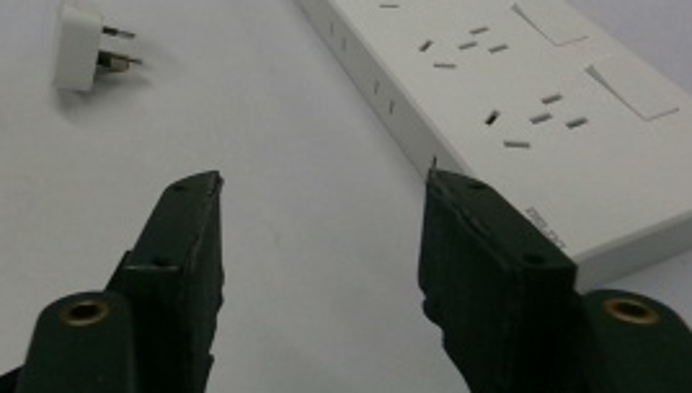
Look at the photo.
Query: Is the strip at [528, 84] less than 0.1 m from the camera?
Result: No.
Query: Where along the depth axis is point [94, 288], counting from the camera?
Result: The depth is 17.9 cm.
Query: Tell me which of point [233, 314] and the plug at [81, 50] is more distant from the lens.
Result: I think the plug at [81, 50].
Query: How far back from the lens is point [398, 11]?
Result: Depth: 23.5 cm.
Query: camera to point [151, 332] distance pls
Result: Point [151, 332] sits about 7.1 cm away.
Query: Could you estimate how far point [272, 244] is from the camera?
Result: Looks like 19.2 cm.
